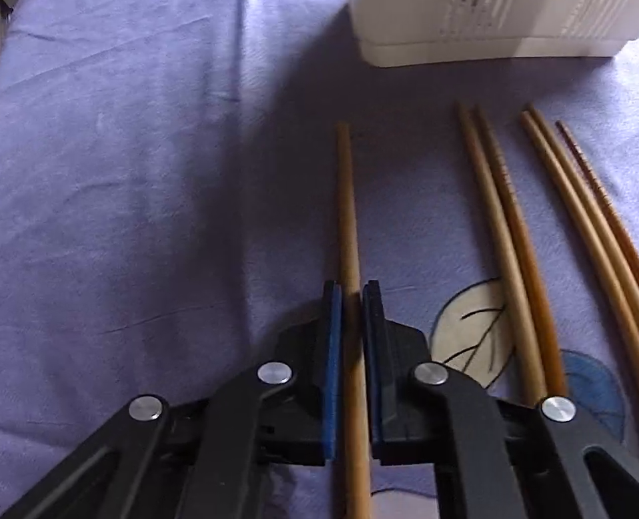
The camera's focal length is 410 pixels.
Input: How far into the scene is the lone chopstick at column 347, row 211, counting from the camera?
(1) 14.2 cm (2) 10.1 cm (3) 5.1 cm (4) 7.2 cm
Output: 1
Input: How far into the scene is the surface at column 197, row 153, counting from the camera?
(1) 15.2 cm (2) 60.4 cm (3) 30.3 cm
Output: 1
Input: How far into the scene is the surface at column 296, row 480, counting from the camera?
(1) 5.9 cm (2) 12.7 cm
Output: 2
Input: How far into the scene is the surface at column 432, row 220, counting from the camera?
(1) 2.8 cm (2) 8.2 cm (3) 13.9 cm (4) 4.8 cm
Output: 3
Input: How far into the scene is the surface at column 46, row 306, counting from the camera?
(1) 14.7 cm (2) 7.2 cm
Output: 1
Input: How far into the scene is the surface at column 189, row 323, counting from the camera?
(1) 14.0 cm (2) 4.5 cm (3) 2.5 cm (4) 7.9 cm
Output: 1
